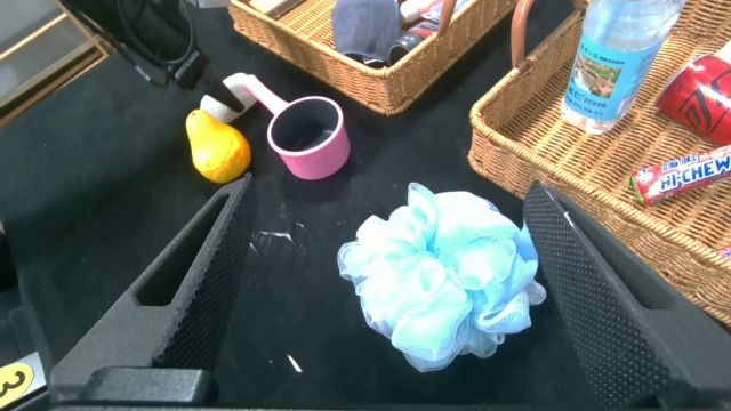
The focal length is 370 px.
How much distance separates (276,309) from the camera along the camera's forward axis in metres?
0.37

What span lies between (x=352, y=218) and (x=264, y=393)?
18.7cm

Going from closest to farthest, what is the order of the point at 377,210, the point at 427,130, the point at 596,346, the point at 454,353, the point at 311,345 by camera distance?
the point at 596,346, the point at 454,353, the point at 311,345, the point at 377,210, the point at 427,130

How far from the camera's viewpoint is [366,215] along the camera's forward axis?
1.320 ft

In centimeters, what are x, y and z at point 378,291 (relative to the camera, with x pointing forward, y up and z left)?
(27.3, -6.1, -1.2)

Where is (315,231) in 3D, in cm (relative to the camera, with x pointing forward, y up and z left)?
(40.5, -2.4, 5.1)

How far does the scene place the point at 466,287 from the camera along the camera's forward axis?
253 mm

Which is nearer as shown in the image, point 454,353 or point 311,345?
point 454,353

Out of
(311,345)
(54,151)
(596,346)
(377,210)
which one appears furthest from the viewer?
(54,151)

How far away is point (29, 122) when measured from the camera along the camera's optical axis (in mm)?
643

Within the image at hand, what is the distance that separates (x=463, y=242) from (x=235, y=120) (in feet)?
1.30

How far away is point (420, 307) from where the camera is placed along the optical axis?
9.90 inches

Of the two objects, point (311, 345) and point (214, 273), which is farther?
point (311, 345)

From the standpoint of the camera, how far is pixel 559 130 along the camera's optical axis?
40.3cm

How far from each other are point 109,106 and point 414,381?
637mm

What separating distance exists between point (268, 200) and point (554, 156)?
32.0cm

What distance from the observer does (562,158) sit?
38.4 centimetres

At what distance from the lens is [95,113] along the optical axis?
61.0 centimetres

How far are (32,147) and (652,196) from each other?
0.85 meters

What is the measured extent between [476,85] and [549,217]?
396 millimetres

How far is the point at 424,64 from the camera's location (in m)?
0.45

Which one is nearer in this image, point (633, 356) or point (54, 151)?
point (633, 356)

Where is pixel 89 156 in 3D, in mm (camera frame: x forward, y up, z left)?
(556, 79, 413)
